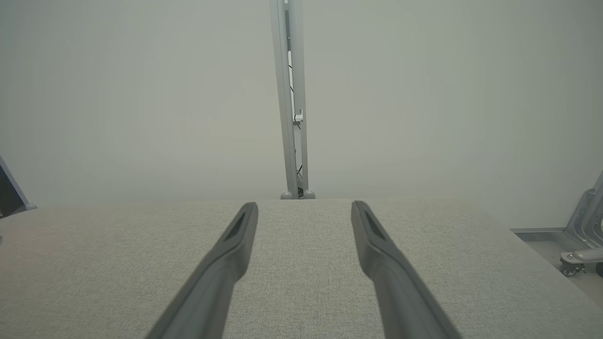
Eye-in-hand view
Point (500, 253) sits 31.1 centimetres from the camera.
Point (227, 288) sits 7.2 centimetres from the camera.
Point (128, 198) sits 79.1 centimetres from the camera.
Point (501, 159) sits 67.9 centimetres from the camera.
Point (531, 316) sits 22.3 centimetres from the camera.
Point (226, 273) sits 7.2 centimetres from the camera.
